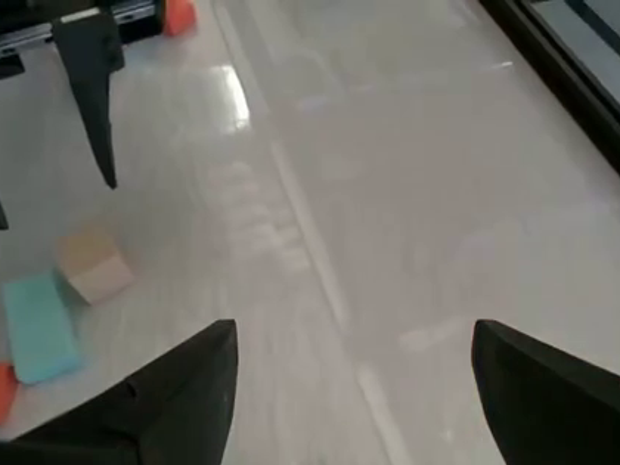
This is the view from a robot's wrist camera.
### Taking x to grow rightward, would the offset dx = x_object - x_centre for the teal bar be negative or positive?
negative

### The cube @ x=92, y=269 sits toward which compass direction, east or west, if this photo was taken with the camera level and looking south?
east

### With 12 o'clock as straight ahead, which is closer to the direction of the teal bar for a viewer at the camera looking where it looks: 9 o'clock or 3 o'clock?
9 o'clock

